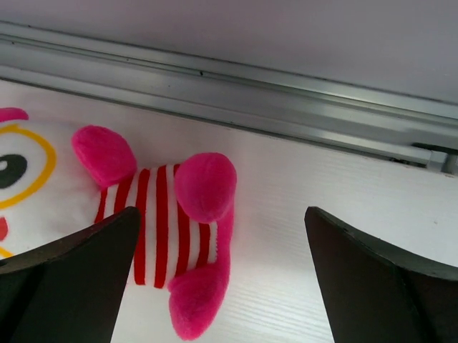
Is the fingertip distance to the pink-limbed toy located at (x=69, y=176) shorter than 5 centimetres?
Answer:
no
